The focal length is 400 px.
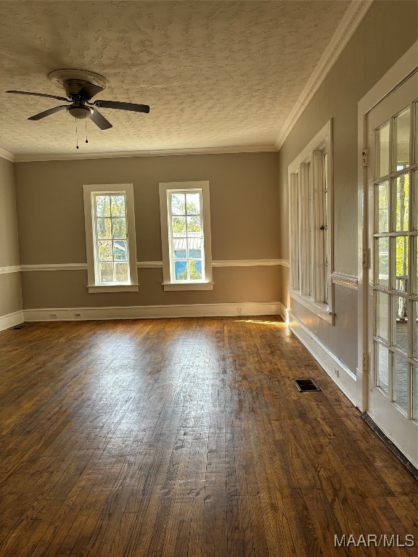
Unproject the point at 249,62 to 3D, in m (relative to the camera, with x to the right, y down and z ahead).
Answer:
(0.36, -1.94, 3.56)

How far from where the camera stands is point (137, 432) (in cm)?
265

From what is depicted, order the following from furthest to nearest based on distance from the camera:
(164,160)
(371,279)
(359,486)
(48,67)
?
(164,160) > (48,67) > (371,279) > (359,486)

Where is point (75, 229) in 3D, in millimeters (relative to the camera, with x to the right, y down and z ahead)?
(-2383, -872, 7078)

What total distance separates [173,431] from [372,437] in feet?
4.13

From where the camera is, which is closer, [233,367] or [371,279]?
[371,279]

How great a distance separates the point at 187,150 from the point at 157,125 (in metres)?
1.48

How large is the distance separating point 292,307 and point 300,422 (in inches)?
125

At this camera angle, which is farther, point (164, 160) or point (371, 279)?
point (164, 160)

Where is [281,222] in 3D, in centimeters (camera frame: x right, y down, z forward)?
(124, -96, 681)

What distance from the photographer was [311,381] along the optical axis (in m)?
3.55

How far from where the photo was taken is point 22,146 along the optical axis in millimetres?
6336

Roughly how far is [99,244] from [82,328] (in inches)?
63.2

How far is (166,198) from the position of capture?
696cm

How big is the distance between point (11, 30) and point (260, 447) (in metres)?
3.39

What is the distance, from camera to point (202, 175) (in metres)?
6.94

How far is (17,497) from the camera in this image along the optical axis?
1981 millimetres

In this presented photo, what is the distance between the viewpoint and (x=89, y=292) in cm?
713

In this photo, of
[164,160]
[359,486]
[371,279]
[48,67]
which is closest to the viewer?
[359,486]

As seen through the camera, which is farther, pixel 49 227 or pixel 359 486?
pixel 49 227

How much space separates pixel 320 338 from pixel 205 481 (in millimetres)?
2336

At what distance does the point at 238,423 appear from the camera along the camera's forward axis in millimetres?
2729

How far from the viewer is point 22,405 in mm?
3207
